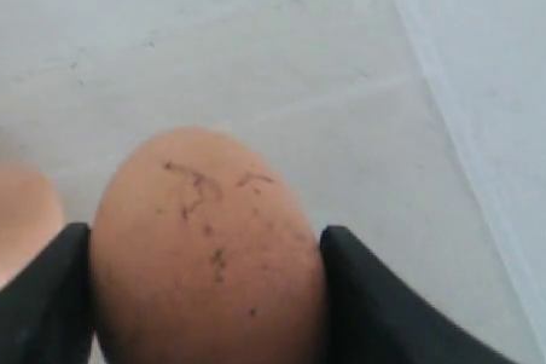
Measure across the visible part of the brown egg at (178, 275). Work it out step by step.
Real size ≈ 3.8 cm
Opposite edges: (92, 275), (323, 275)
Size in the image = 323 - 92 = 231 px
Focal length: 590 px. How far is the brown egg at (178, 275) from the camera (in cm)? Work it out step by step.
Distance = focal length · real size / size in the image = 590 · 3.8 / 231 = 9.7 cm
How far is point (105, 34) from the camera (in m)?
0.201
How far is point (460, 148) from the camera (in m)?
0.185
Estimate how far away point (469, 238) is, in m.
0.176
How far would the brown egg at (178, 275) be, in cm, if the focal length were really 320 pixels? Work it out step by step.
Distance = focal length · real size / size in the image = 320 · 3.8 / 231 = 5.3 cm
